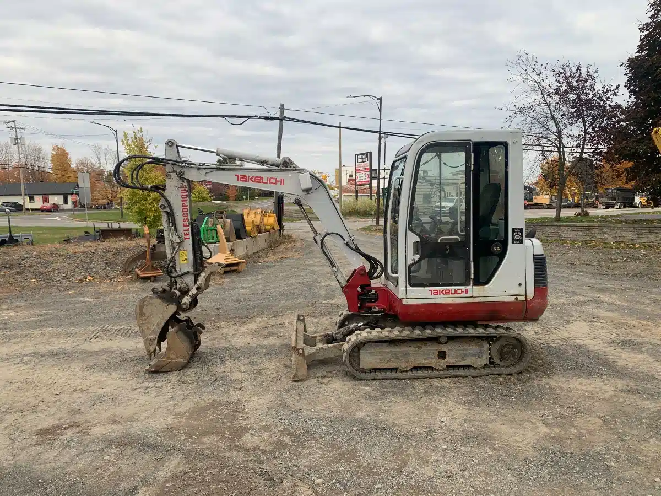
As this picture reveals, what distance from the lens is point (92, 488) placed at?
3.47m

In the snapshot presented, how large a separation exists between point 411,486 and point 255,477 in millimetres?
1177

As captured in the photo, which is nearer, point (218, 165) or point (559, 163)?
point (218, 165)

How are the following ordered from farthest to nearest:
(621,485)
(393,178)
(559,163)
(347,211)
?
(347,211)
(559,163)
(393,178)
(621,485)

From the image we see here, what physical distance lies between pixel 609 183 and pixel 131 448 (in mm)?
58783

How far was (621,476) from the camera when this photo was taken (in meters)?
3.44

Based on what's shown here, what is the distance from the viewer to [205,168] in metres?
5.75

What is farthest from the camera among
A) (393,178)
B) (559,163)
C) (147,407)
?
(559,163)

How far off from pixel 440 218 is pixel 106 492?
3.94m

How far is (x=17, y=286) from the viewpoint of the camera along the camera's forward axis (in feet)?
38.0

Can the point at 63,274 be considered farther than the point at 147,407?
Yes

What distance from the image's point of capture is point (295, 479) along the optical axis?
3.51m

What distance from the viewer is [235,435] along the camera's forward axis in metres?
4.18

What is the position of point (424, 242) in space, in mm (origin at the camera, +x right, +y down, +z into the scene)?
(1041, -58, 5102)

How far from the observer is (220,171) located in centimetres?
579

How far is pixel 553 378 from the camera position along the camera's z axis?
5.24 metres

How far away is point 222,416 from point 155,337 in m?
1.80

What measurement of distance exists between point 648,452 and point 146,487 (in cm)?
394

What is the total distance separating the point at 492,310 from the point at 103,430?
4155 mm

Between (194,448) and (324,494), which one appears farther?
(194,448)

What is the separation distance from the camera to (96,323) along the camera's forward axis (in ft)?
26.9

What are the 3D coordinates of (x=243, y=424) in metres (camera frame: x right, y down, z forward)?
(-0.83, 1.67, 4.39)

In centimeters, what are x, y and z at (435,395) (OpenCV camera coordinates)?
(111, 155, 488)
